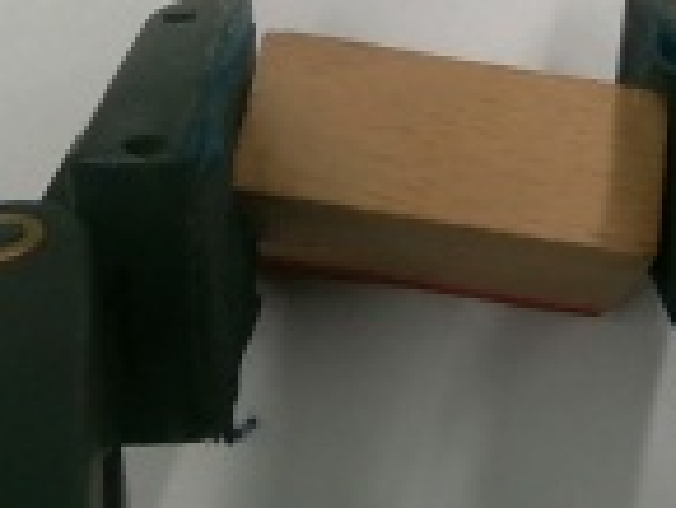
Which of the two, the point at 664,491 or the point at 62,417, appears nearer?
the point at 62,417

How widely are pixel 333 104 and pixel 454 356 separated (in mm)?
30

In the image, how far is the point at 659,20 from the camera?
0.286ft

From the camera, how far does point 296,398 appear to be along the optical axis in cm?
10.0

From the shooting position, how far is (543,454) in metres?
0.10

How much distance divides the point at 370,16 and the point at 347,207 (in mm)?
35

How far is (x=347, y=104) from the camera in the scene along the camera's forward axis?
0.280 feet

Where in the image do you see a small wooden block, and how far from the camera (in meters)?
[449,165], 0.084 meters

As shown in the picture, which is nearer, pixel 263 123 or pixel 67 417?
pixel 67 417

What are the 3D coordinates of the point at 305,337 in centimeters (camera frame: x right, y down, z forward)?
(-0.3, 0.8, 10.1)

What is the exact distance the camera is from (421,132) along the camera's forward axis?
0.277ft

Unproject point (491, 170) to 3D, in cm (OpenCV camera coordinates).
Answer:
(1.3, -0.7, 8.3)

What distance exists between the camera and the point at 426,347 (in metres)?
0.10

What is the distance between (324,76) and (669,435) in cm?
4.8

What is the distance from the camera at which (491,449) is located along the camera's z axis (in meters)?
0.10

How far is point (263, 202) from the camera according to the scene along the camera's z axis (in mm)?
85
